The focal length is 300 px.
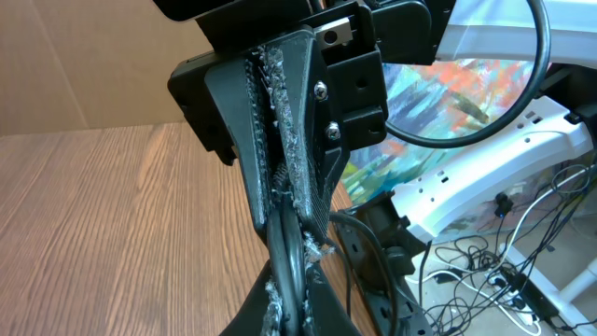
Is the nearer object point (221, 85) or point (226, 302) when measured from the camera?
point (221, 85)

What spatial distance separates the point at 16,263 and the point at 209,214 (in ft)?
0.984

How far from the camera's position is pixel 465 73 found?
37.73 inches

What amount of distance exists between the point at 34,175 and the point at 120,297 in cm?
38.5

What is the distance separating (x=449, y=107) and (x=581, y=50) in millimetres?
833

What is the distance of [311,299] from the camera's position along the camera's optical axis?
6.8cm

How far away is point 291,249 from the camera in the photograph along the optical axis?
0.083 meters

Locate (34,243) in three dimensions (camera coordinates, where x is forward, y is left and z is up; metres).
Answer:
(0.504, 0.444, -0.126)

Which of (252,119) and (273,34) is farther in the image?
(273,34)

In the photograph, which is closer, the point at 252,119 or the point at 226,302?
the point at 252,119

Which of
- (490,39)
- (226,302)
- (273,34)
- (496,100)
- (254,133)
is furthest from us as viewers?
(496,100)

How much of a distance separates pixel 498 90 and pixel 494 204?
666 mm

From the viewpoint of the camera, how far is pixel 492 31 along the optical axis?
225 mm

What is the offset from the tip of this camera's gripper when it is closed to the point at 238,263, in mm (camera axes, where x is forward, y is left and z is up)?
(401, 99, -122)

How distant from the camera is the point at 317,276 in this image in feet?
0.263

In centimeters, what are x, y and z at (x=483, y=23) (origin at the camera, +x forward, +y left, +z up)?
(22.0, -13.5, 10.6)

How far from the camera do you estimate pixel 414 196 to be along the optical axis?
0.358m

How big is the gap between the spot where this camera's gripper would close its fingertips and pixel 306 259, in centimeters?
1.3

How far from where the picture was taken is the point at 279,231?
3.44 inches

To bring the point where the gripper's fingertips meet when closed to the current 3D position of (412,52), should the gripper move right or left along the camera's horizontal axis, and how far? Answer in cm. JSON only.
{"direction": "right", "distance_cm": 7.5}

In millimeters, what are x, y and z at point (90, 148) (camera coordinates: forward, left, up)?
(710, 492, 46)

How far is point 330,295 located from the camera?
0.070 metres

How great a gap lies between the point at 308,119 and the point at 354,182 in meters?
1.076

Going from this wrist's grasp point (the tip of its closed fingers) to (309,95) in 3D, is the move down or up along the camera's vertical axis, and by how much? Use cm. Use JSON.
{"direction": "up", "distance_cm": 6.0}

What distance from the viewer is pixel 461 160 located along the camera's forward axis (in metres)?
0.339

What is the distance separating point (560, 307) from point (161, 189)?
5.449ft

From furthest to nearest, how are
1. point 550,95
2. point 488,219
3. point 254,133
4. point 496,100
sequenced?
1. point 488,219
2. point 496,100
3. point 550,95
4. point 254,133
